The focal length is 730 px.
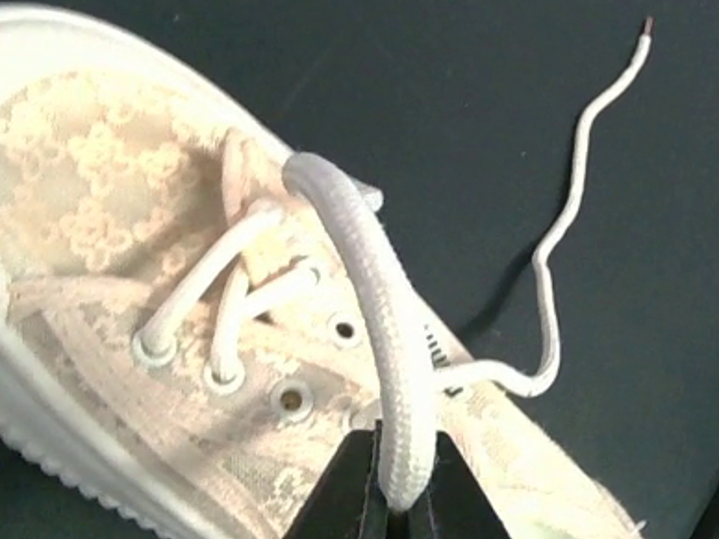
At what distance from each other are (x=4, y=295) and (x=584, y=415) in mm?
199

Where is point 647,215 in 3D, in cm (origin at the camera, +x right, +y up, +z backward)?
(13.0, 2.4, -32.3)

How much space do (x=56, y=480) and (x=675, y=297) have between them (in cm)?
25.0

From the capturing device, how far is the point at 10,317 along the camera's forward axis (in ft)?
0.48

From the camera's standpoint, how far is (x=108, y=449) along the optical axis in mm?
146

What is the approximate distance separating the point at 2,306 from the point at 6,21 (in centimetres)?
6.5

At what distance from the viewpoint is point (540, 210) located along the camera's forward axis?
29.2cm

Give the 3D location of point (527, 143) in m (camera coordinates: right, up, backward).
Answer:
(0.071, 0.053, -0.302)

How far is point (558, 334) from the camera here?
0.27 m

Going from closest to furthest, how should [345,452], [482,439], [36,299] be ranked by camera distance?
[345,452] → [36,299] → [482,439]

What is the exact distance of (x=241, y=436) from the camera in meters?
0.15

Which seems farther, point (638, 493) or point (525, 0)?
point (525, 0)

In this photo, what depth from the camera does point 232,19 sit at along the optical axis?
253 millimetres

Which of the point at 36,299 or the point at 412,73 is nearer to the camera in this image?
the point at 36,299

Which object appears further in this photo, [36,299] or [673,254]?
[673,254]

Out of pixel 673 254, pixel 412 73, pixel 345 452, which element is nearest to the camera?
pixel 345 452

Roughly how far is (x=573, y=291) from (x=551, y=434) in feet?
0.19

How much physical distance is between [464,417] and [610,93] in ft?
0.74

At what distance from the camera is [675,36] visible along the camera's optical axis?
1.281 feet

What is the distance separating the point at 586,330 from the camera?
28.1 centimetres

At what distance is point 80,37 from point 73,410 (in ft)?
0.28

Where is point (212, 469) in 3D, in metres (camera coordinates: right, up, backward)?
(-0.029, -0.040, -0.149)

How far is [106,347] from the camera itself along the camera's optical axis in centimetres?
14.9
